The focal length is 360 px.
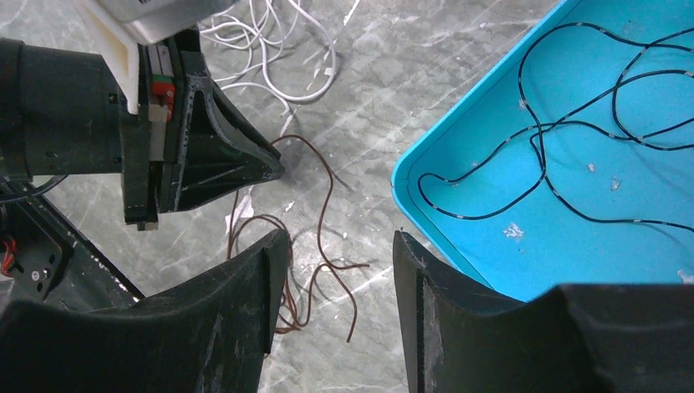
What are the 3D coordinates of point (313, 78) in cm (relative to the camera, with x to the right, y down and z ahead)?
(-2.9, -8.5, 26.0)

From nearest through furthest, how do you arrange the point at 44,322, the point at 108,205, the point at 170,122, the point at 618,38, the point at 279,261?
1. the point at 44,322
2. the point at 279,261
3. the point at 170,122
4. the point at 618,38
5. the point at 108,205

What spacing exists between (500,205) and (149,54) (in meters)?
0.20

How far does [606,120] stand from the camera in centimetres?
20.1

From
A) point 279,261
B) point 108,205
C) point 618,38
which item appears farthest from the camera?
point 108,205

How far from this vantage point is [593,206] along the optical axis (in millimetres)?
205

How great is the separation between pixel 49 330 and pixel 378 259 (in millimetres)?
220

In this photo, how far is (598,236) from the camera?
0.671 ft

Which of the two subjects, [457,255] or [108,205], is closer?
[457,255]

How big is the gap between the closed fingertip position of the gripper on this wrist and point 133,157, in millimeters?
98

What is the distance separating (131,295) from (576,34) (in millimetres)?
401

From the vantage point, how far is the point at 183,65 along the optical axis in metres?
0.15

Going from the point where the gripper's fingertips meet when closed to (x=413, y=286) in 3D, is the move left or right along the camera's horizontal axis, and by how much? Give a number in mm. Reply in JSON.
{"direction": "right", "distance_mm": 22}

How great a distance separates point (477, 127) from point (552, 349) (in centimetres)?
20.4

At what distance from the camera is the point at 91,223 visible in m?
0.34

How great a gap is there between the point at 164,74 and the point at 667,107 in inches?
9.94

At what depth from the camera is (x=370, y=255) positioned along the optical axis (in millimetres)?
251

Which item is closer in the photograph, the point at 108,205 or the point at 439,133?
the point at 439,133

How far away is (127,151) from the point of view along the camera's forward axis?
0.15m

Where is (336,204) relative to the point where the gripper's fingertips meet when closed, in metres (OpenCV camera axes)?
(-0.006, -0.012, 0.109)

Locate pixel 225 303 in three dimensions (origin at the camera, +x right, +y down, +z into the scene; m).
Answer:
(-0.028, 0.024, 0.078)

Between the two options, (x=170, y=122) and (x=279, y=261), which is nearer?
(x=279, y=261)

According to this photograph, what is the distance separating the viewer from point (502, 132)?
219mm

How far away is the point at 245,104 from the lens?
11.00 inches

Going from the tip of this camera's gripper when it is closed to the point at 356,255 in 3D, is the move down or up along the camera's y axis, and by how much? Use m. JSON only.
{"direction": "down", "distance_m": 0.025}

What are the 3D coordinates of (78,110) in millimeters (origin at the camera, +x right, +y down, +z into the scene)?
(-115, -35, 147)

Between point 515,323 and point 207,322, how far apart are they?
5.5cm
